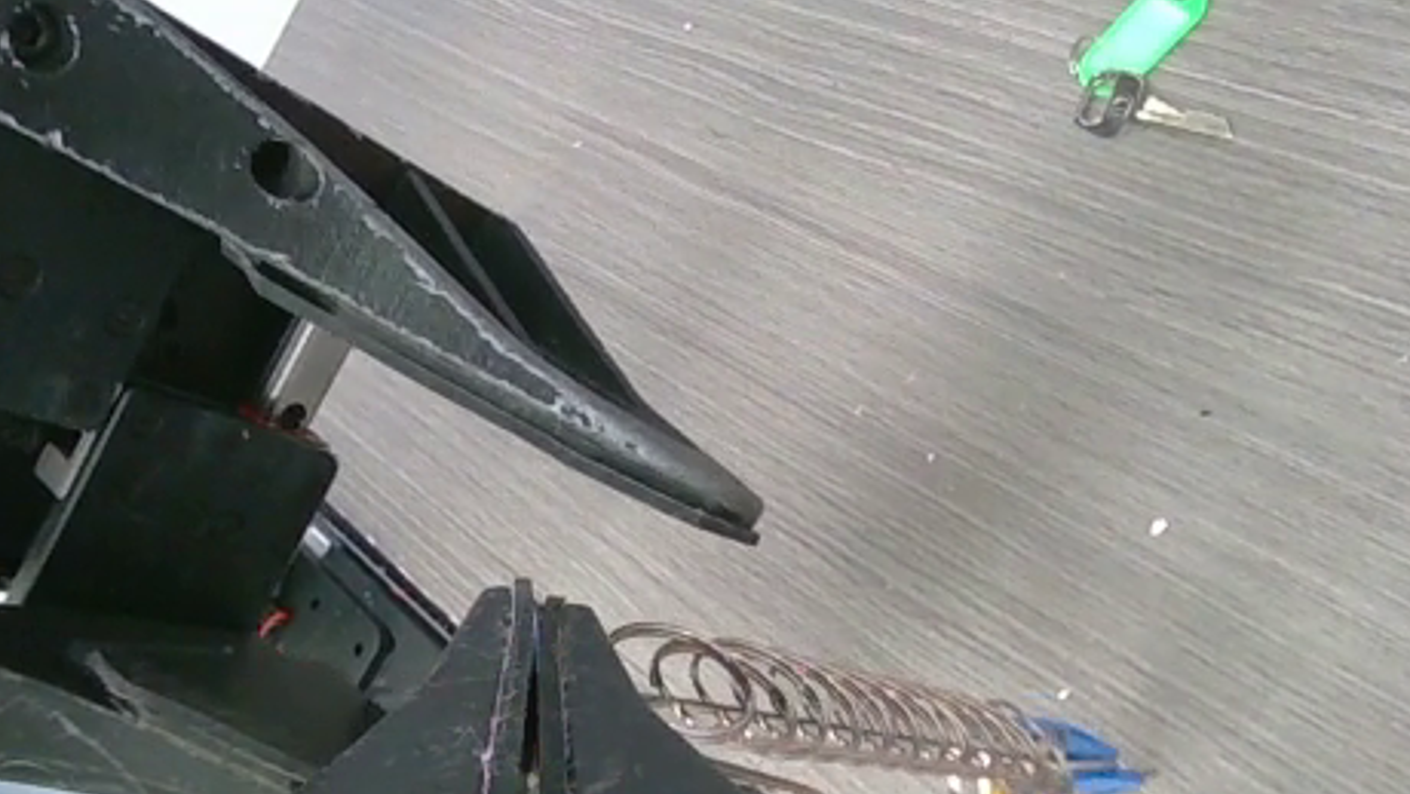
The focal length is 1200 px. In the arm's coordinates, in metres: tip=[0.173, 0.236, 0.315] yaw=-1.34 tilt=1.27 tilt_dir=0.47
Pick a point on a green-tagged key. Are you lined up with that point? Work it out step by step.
Green-tagged key: pixel (1169, 10)
Where the gripper would land if it went straight down: (1099, 773)
Error right in the picture ≈ 0.057 m
Error up in the picture ≈ 0.256 m
Picture right, in the arm's axes = (cos(yaw), sin(yaw)) = (cos(-1.34), sin(-1.34)) = (0.229, -0.973)
Picture up, in the arm's axes = (-sin(yaw), cos(yaw)) = (0.973, 0.229)
Move = error right · picture right + error up · picture up = 0.057 · (0.229, -0.973) + 0.256 · (0.973, 0.229) = (0.262, 0.003) m
Target = tip + move = (0.173, 0.236) + (0.262, 0.003) = (0.435, 0.239) m
Length of the move = √(0.262² + 0.003²) = 0.262 m
Lined up (within 0.02 m)? 0.262 ≥ 0.02, so no
